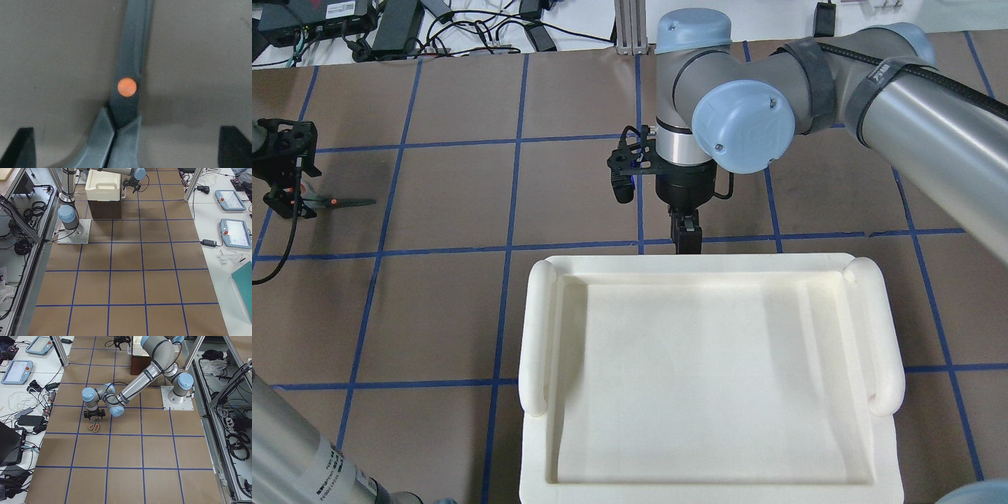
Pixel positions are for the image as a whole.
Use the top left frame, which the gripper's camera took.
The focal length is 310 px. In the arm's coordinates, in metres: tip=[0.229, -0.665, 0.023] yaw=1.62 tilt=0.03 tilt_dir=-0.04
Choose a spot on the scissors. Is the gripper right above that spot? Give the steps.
Scissors: pixel (126, 117)
Going straight down, the gripper lands at: (126, 128)
Error right in the picture ≈ 0.000 m
Error up in the picture ≈ 0.005 m
Picture right, in the arm's axes = (cos(yaw), sin(yaw)) = (cos(1.62), sin(1.62)) = (-0.049, 0.999)
Picture up, in the arm's axes = (-sin(yaw), cos(yaw)) = (-0.999, -0.049)
Move = error right × picture right + error up × picture up = 0.000 × (-0.049, 0.999) + 0.005 × (-0.999, -0.049) = (-0.005, 0.000) m
Goal = tip + move = (0.229, -0.665) + (-0.005, 0.000) = (0.224, -0.665) m
Distance to move = √((-0.005)² + 0.000²) = 0.005 m
Lined up (within 0.02 m)? 0.005 < 0.02, so yes
